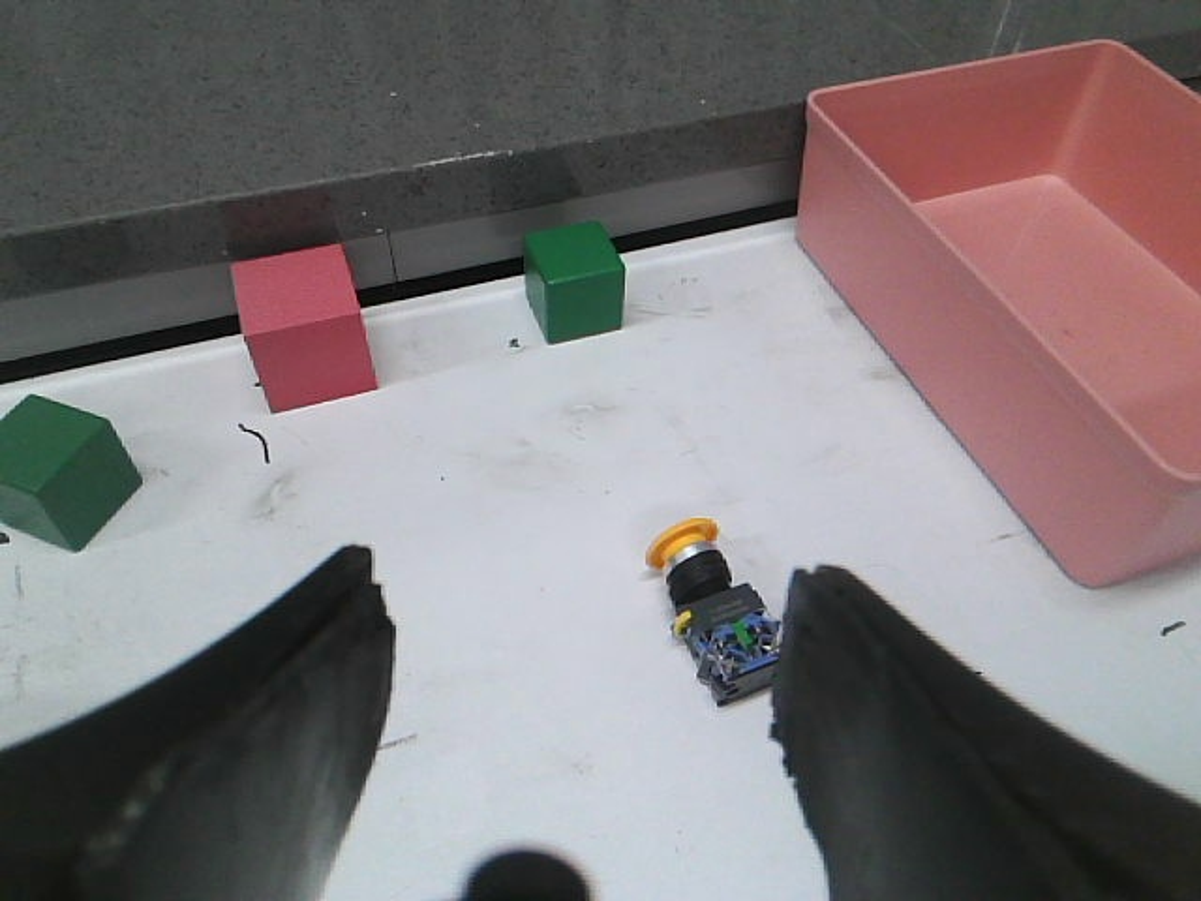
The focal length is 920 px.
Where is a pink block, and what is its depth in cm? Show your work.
Location: (297, 305)
Endpoints: (286, 254), (319, 400)
Apparent size = √((319 − 286)² + (400 − 254)²) = 150 px
Physical size ≈ 8.2 cm
Distance = focal length × physical size ÷ apparent size = 920 × 8.2 ÷ 150 = 50.3 cm
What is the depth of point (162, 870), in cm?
6.5
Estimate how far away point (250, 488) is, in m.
0.478
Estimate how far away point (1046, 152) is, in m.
0.667
